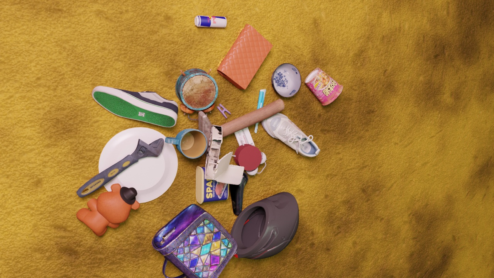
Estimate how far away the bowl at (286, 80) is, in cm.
120.9
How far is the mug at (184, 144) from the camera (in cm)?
105.1
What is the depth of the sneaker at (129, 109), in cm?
100.2
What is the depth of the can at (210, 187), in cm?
113.1
